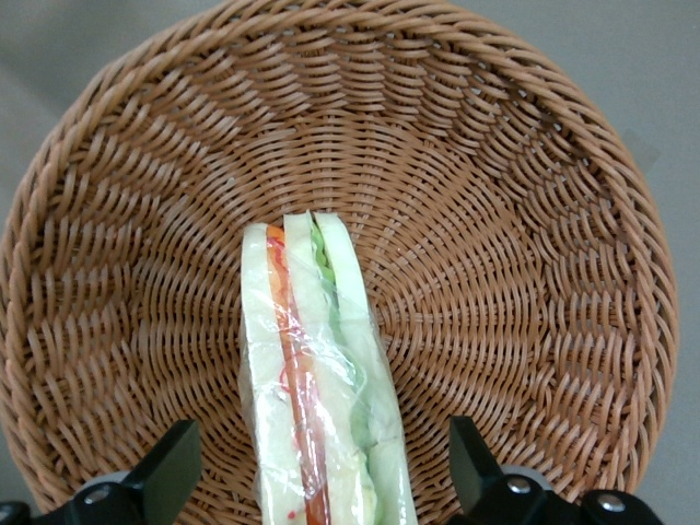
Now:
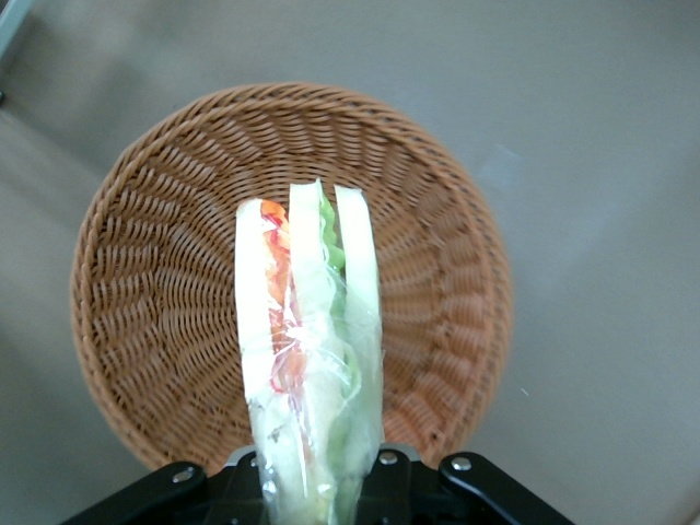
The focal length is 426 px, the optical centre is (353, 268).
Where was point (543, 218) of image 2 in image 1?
[679, 233]
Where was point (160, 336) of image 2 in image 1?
[132, 360]
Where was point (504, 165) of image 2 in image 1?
[635, 157]
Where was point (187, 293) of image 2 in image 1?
[180, 301]
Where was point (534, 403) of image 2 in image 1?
[648, 484]
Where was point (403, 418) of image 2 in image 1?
hidden
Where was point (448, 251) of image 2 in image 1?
[565, 267]
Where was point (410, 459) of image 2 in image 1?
on the gripper
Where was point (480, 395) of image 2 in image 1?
[619, 485]
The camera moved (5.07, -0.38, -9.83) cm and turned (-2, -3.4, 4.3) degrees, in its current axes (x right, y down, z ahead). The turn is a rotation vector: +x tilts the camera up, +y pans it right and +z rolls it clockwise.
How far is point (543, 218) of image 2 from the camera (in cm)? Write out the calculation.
Same point in image 1: (679, 233)
Lens distortion: small
With the camera's turn undone = (679, 233) rotated by (2, 3.4, -4.3) degrees = (718, 189)
Disparity in x = 718 − 543 = 175 px
Pixels from centre = 718 − 353 = 365 px
Depth = (focal length × move right − pixels from centre × move ahead) / disparity = (426 × 5.07 − 365 × (-9.83)) / 175 = (2159.82 − (-3587.95)) / 175 = 5747.77 / 175 = 32.8 cm
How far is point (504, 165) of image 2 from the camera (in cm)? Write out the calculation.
Same point in image 1: (635, 157)
Lens distortion: small
With the camera's turn undone = (635, 157) rotated by (2, 3.4, -4.3) degrees = (666, 113)
Disparity in x = 666 − 504 = 162 px
Pixels from centre = 666 − 353 = 313 px
Depth = (focal length × move right − pixels from centre × move ahead) / disparity = (426 × 5.07 − 313 × (-9.83)) / 162 = (2159.82 − (-3076.79)) / 162 = 5236.61 / 162 = 32.3 cm
